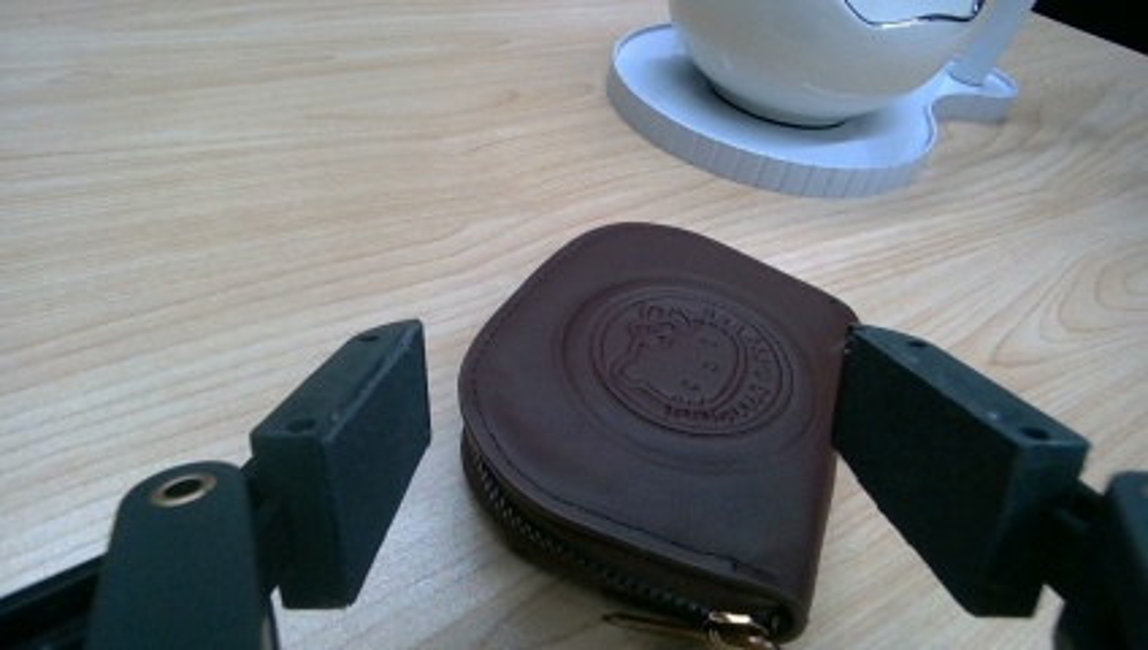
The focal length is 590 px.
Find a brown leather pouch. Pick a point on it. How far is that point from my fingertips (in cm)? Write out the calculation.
Where the fingertips would meet: pixel (627, 359), depth ≈ 11.2 cm
Brown leather pouch: pixel (651, 366), depth ≈ 14.0 cm
Forward = object depth − fingertip depth = 14.0 − 11.2 = 2.8 cm
Right of the fingertips ≈ 0.8 cm
Down from the fingertips ≈ 0.4 cm
Total distance = √(forward² + right² + down²) = √(2.8² + 0.8² + 0.4²) = 2.9 cm
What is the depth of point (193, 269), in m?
0.178
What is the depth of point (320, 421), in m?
0.067
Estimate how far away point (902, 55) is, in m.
0.233
